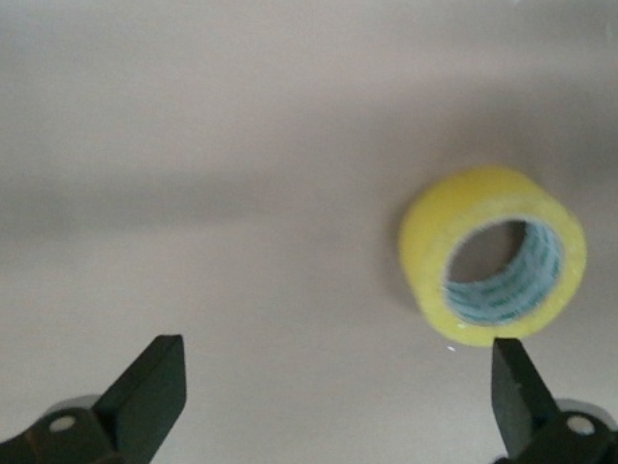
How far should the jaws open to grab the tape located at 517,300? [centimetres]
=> 10.6
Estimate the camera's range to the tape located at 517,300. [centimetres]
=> 34.8
